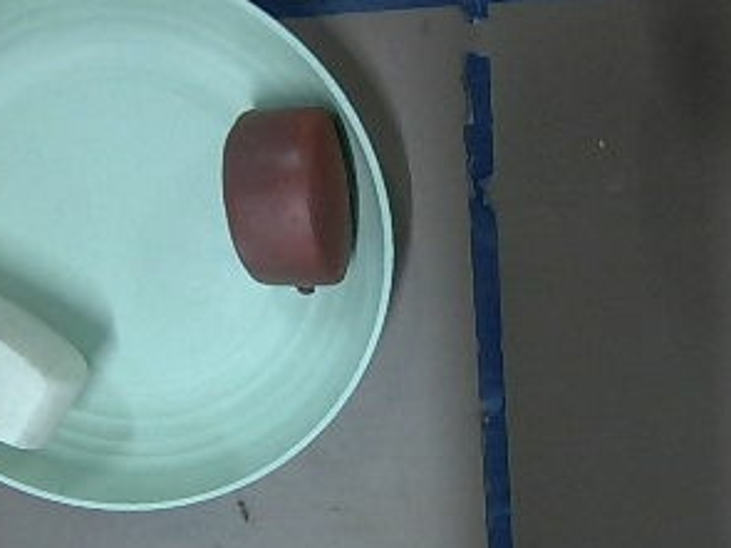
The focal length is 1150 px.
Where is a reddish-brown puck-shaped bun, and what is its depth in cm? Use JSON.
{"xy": [286, 172], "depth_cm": 37.3}
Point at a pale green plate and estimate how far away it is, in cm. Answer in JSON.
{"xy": [26, 152], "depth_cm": 41.3}
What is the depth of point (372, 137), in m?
0.42
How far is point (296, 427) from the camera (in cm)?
42.8
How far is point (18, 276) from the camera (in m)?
0.43
